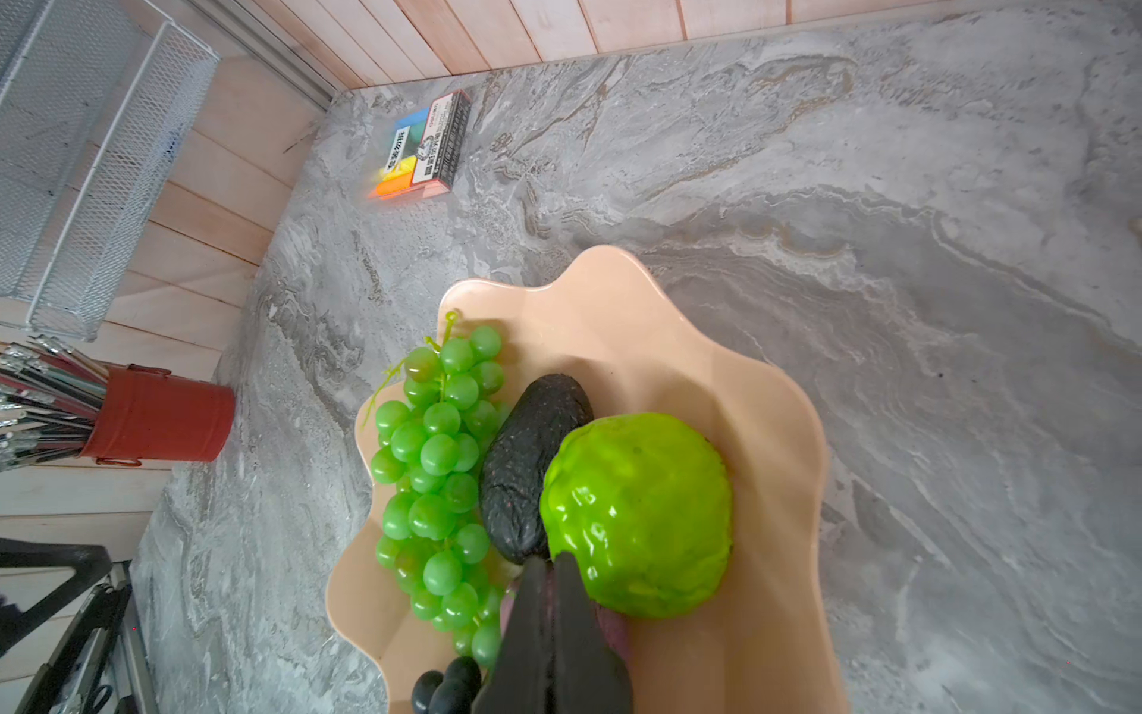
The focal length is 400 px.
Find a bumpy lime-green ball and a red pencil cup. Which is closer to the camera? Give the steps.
Bumpy lime-green ball: at (636, 499), depth: about 13.9 cm
Red pencil cup: at (164, 417), depth: about 45.4 cm
Compare the depths: 13.9 < 45.4
Closer to the camera: bumpy lime-green ball
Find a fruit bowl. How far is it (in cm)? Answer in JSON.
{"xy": [743, 655], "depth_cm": 14.7}
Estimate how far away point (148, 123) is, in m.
0.42
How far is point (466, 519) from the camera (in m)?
0.21
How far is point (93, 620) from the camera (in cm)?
52.1
